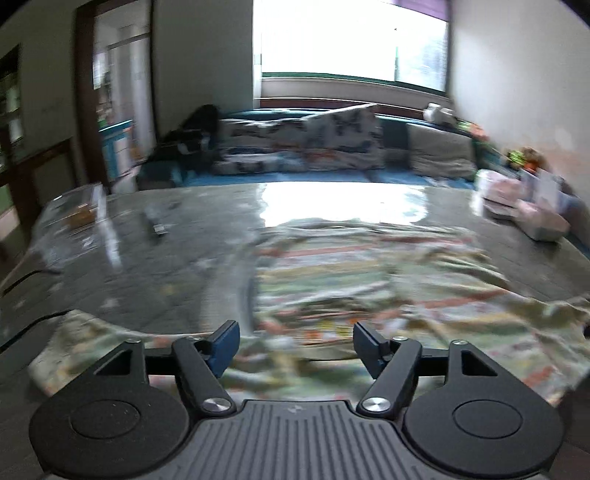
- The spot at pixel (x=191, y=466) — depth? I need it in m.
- 0.039 m
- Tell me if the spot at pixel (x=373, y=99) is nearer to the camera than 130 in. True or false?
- true
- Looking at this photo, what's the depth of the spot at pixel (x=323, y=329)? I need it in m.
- 0.252 m
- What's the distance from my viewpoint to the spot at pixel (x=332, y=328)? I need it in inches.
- 10.0 in
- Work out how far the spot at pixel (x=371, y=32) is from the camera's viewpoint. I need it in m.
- 2.036 m
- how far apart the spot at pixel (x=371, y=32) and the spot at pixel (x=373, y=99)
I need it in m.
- 0.817 m
